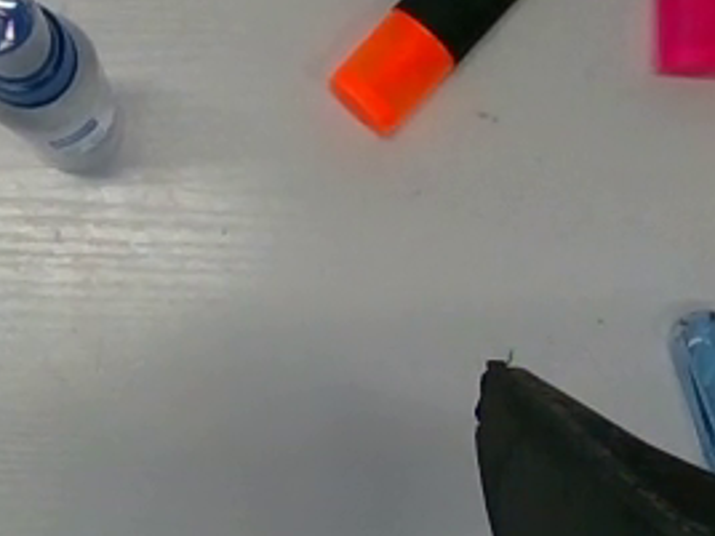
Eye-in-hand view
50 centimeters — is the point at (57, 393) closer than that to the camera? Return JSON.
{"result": true}
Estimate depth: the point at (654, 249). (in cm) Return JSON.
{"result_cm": 35.8}
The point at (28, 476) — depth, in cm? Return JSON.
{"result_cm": 32.4}
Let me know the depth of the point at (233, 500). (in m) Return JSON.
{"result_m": 0.334}
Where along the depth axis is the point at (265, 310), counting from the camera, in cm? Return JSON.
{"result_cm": 33.8}
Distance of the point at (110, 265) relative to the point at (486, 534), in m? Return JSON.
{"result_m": 0.149}
